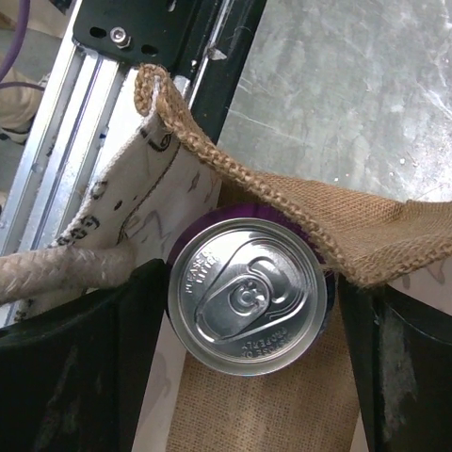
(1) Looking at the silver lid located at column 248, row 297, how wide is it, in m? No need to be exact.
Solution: 0.05 m or so.
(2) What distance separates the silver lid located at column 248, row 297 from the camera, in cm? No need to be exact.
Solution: Estimated at 12 cm.
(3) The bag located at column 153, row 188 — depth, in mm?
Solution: Estimated at 107 mm.
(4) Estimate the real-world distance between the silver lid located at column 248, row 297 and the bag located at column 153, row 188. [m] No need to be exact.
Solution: It comes to 0.05 m.
